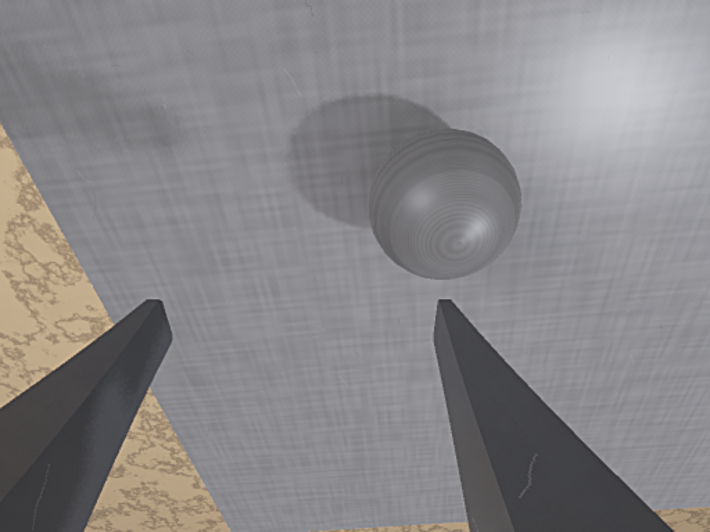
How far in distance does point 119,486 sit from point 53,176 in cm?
230.2

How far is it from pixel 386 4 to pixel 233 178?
107mm

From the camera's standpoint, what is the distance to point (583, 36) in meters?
0.18

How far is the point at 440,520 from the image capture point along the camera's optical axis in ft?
1.40

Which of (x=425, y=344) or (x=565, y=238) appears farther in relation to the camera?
(x=425, y=344)

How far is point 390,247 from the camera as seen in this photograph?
179 millimetres

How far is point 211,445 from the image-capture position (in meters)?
0.35

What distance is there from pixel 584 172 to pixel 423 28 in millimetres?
110

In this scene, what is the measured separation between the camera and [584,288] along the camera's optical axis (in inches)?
10.33

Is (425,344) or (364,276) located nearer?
(364,276)

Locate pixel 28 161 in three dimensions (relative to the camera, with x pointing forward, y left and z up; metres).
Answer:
(0.211, 0.162, 0.052)

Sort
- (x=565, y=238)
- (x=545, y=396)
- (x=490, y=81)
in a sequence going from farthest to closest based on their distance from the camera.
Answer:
(x=545, y=396) → (x=565, y=238) → (x=490, y=81)

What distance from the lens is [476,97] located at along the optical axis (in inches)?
7.77

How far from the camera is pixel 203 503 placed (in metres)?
2.10

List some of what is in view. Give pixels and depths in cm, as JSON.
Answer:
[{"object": "ball", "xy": [444, 204], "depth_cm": 15.9}]

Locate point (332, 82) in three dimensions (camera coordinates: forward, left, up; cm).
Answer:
(19.3, 1.0, 8.3)

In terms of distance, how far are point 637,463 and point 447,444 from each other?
0.17 meters

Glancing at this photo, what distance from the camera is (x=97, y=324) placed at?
1429 mm
